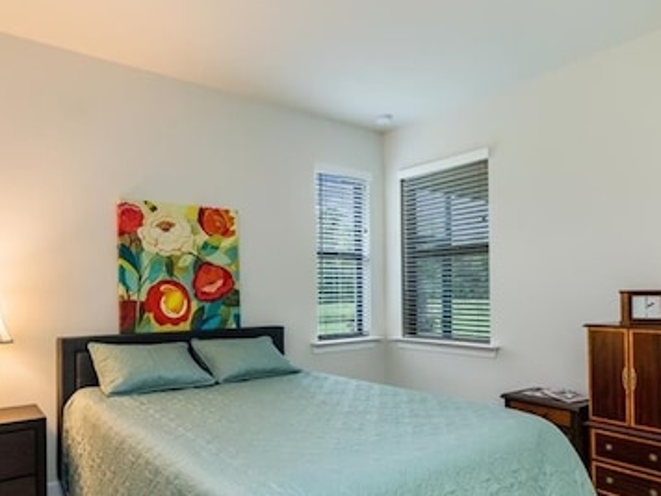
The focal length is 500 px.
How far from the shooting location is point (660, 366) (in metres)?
2.53

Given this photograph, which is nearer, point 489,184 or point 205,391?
point 205,391

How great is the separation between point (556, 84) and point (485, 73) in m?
0.45

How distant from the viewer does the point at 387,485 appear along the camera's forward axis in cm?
141

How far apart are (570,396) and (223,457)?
7.63 ft

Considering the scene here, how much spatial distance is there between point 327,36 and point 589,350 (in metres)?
2.26

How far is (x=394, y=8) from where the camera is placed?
270cm

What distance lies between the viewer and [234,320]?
3468mm

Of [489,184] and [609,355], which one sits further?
[489,184]

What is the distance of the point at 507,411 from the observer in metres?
2.09

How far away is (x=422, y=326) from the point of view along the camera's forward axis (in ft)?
14.1

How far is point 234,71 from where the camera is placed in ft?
10.9

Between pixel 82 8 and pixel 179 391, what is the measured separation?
2018 mm

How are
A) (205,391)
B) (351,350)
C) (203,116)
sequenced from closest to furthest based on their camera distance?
1. (205,391)
2. (203,116)
3. (351,350)

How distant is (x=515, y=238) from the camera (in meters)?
3.61

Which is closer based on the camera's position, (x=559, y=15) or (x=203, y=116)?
(x=559, y=15)

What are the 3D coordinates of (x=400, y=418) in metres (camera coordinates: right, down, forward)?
(0.28, 0.71, 2.03)

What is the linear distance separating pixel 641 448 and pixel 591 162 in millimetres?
1676

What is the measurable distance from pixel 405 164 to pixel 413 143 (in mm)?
174

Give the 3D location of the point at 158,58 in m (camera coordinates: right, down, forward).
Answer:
(-1.06, -1.14, 3.12)

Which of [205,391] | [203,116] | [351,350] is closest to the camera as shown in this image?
[205,391]

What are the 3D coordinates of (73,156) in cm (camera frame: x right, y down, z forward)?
(-153, -53, 293)

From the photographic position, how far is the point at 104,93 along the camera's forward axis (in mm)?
3093
